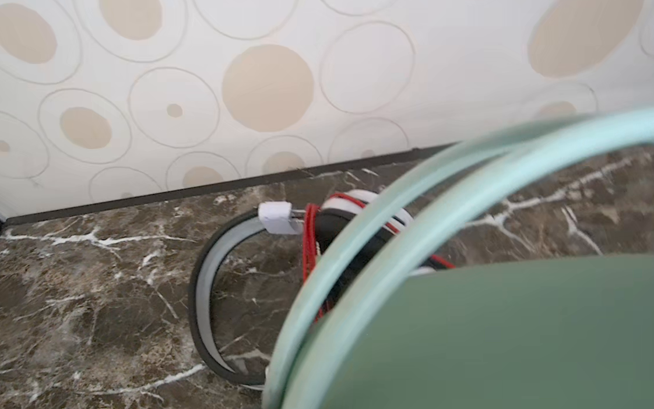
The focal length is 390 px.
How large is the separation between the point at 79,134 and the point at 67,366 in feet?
0.81

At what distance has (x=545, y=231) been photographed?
41.6 centimetres

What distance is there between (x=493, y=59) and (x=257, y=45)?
25.7cm

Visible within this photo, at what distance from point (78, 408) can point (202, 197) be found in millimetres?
246

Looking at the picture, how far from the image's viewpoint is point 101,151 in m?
0.46

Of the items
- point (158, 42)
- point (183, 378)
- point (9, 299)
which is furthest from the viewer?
point (9, 299)

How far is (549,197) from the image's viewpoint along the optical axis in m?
0.44

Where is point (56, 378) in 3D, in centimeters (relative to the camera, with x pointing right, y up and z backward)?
(-26.9, -16.2, -35.4)

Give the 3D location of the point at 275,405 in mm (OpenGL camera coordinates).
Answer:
(-11, -39, -81)

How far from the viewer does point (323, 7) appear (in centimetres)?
38.4

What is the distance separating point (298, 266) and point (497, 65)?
301 mm

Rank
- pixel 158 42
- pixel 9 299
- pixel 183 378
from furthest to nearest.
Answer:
1. pixel 9 299
2. pixel 158 42
3. pixel 183 378

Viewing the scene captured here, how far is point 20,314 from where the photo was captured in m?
0.40

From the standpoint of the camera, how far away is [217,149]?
1.592ft

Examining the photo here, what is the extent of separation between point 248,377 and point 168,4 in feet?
1.06

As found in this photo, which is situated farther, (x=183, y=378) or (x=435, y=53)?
(x=435, y=53)

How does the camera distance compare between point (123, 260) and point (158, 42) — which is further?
point (123, 260)

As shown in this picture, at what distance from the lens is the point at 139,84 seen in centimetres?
40.8

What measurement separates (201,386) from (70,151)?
1.046 ft

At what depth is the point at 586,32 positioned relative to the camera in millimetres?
449

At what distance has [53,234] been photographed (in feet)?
1.51

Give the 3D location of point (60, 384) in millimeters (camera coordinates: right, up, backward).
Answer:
(-261, -165, -350)

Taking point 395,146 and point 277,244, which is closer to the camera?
point 277,244
